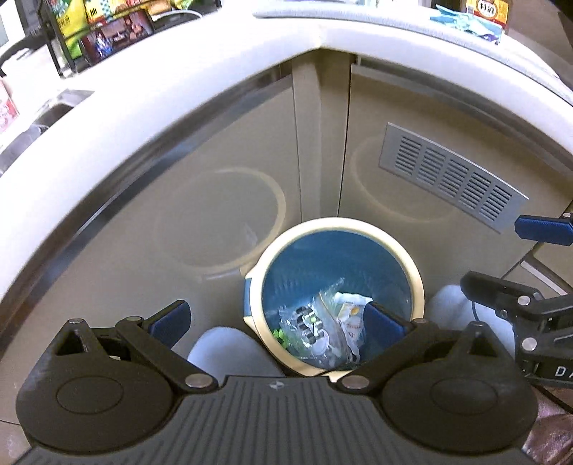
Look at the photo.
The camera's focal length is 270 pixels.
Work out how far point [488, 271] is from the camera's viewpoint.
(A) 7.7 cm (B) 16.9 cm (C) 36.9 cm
(C) 36.9 cm
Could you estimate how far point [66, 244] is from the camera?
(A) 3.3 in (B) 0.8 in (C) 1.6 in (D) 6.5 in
(D) 6.5 in
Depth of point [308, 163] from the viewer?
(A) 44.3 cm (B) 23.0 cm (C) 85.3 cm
(A) 44.3 cm
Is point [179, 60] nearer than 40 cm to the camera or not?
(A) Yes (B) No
(A) Yes
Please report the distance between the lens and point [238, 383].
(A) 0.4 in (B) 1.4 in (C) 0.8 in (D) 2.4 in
(D) 2.4 in
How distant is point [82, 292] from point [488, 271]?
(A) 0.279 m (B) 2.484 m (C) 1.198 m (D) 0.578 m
(D) 0.578 m
